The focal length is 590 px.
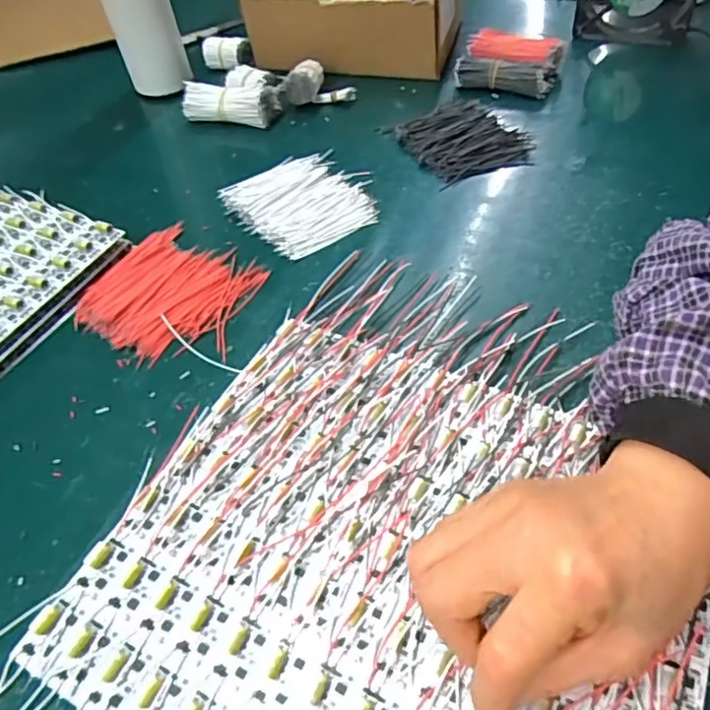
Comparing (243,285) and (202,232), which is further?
(202,232)

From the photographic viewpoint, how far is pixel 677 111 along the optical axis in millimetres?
553

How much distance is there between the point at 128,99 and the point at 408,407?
1.776ft

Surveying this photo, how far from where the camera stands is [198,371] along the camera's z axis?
40.2cm

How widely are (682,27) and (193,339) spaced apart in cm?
59.4

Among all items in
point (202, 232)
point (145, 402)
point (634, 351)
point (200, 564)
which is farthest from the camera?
point (202, 232)

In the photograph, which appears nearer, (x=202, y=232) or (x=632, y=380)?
(x=632, y=380)

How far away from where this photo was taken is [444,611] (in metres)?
0.223

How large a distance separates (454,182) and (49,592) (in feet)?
1.355

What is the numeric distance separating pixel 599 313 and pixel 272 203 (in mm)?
282

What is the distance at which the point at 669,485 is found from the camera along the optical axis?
239 mm

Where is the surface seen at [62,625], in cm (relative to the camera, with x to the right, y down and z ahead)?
(-14.3, 13.2, 30.2)

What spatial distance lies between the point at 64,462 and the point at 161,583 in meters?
0.107

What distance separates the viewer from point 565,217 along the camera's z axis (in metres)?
0.462

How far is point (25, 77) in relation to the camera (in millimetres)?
731

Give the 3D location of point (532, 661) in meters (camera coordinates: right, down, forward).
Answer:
(0.063, 0.109, 0.209)

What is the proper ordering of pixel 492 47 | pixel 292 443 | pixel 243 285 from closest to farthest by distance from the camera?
pixel 292 443 → pixel 243 285 → pixel 492 47

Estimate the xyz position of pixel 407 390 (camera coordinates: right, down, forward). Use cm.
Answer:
(3.3, 2.2, 36.5)

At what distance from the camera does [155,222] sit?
0.517m

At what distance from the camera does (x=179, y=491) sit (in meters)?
0.342

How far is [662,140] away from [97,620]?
563 millimetres

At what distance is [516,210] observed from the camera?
0.474 m

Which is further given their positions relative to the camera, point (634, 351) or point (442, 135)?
point (442, 135)
